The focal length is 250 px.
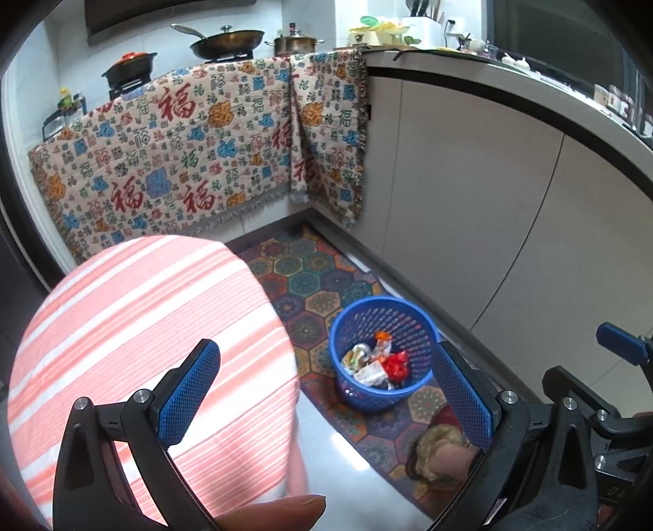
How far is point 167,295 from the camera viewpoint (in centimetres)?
34.0

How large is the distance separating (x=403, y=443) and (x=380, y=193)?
0.743 metres

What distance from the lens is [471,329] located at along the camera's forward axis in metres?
0.655

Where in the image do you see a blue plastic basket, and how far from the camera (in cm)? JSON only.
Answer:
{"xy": [383, 326], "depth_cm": 65.3}

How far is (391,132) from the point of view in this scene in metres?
0.601

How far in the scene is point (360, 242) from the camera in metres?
0.979

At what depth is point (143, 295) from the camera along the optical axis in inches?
13.38

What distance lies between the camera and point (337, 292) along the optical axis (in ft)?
3.049

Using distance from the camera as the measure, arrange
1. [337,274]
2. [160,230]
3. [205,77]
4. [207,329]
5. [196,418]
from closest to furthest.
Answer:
[196,418]
[207,329]
[205,77]
[160,230]
[337,274]

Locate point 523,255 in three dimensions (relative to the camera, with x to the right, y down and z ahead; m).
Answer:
(0.445, -0.033, 0.433)

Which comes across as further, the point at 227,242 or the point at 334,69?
the point at 227,242

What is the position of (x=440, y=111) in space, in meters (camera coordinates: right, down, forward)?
(0.267, -0.365, 0.449)

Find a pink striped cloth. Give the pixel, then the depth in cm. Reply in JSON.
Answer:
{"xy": [143, 326], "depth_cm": 29.6}

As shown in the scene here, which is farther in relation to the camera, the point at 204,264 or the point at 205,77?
the point at 205,77

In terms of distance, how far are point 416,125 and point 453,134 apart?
0.107m

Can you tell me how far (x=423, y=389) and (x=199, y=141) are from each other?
1.042 meters

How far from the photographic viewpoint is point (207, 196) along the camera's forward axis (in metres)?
0.809

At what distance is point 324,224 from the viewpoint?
1.180 metres

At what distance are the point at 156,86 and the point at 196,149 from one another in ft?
0.894
